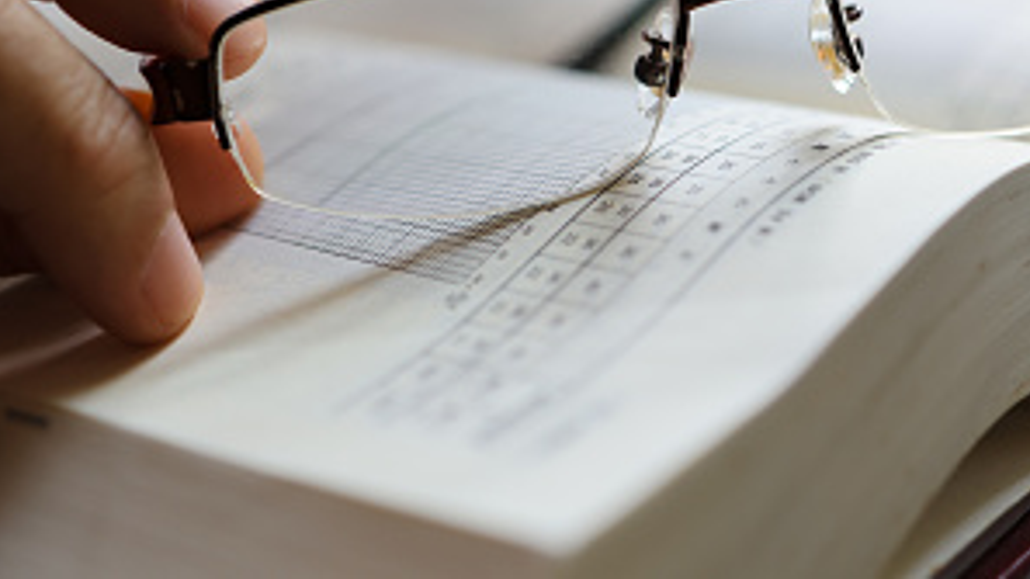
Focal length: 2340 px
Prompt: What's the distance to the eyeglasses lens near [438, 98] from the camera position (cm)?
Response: 28.2 centimeters

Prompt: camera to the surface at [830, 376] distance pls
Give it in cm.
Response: 21.2 centimeters

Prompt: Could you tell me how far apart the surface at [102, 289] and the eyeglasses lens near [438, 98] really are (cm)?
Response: 6.2 centimeters

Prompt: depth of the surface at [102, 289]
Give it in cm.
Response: 22.8 centimeters

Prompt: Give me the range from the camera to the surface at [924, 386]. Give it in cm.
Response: 22.4 centimeters

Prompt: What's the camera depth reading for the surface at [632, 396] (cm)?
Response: 20.7 centimeters

